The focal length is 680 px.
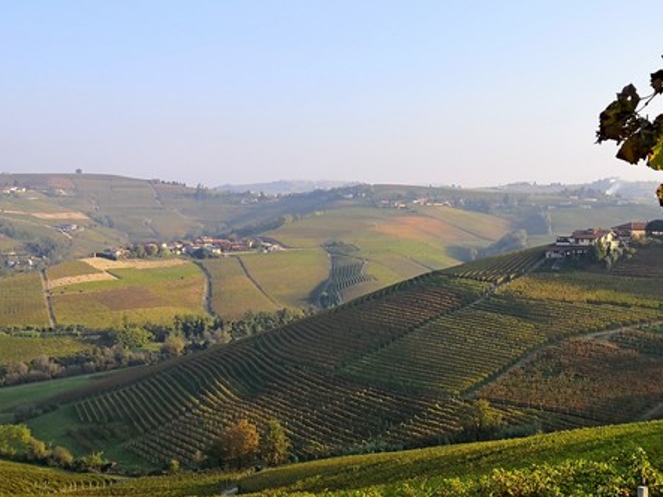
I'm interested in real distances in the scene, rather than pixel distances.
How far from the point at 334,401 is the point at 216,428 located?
1248cm

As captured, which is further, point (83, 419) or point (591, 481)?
point (83, 419)

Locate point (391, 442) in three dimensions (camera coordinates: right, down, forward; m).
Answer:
(4.90, 15.68, 55.98)

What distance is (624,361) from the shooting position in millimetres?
60409

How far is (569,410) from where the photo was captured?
54.9 metres

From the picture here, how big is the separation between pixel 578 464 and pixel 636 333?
186ft

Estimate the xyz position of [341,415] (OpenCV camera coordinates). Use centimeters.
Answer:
(104, 1576, 6539)

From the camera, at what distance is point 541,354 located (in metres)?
65.8

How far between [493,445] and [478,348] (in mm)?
35626

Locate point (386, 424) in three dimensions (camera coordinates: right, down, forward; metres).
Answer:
(4.92, 15.44, 60.72)

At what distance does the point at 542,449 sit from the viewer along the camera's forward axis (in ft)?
92.3

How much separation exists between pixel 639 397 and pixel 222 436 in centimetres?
3572

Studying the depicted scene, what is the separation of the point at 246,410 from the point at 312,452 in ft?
51.0

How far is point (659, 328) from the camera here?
6574 cm

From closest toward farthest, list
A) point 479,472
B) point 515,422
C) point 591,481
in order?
point 591,481 → point 479,472 → point 515,422

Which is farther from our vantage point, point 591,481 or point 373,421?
point 373,421

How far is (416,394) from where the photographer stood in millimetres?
64907

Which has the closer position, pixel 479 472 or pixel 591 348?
pixel 479 472

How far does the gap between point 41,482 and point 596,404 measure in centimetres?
4487

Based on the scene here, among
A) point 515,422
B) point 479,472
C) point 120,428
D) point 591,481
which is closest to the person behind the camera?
point 591,481

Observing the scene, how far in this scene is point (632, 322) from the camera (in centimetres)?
6832

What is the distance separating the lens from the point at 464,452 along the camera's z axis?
111 ft

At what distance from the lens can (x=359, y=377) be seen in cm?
7308
